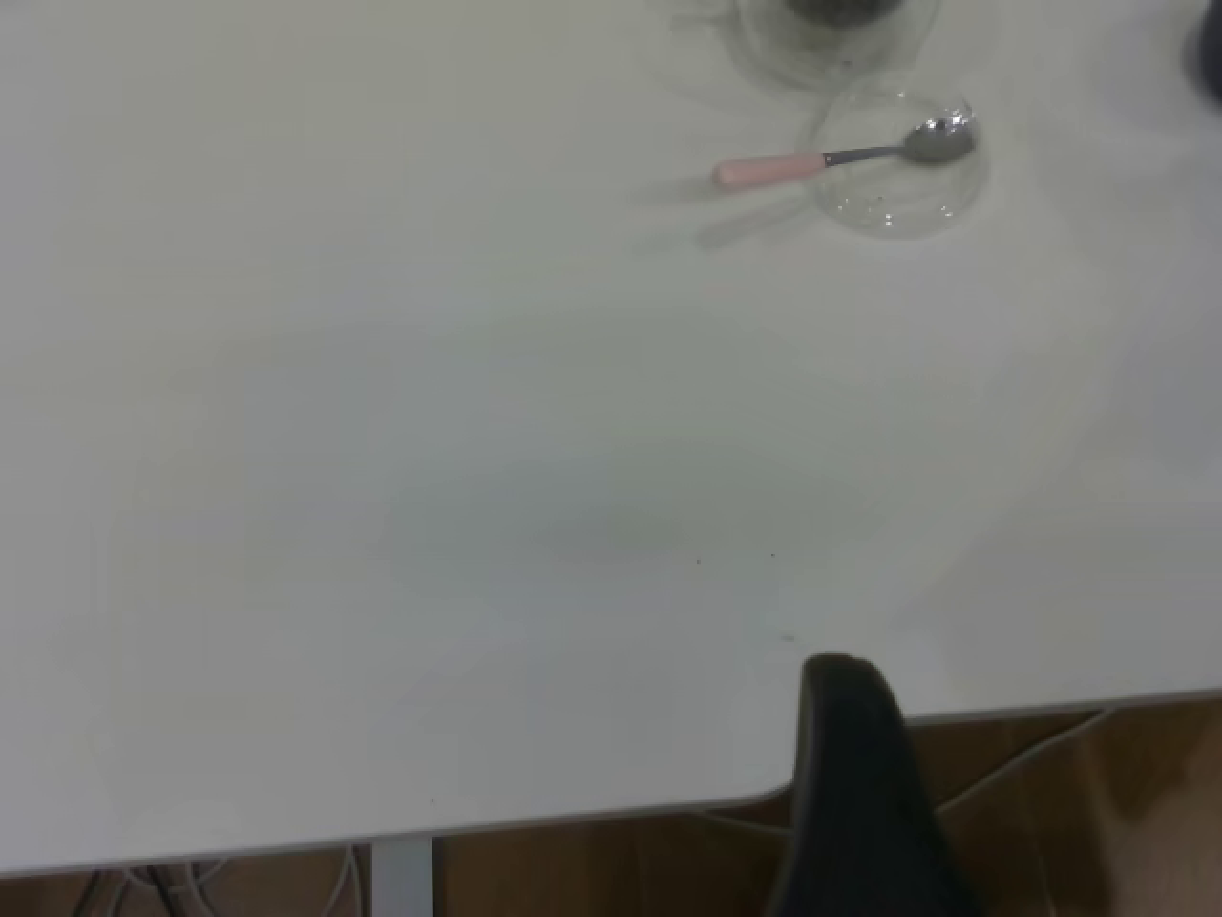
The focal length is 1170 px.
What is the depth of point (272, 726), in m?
0.457
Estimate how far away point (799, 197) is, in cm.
56.9
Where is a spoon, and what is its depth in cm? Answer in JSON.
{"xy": [940, 142], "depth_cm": 57.9}
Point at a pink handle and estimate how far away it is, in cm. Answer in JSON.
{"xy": [739, 172], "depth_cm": 57.3}
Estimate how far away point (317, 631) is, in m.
0.474
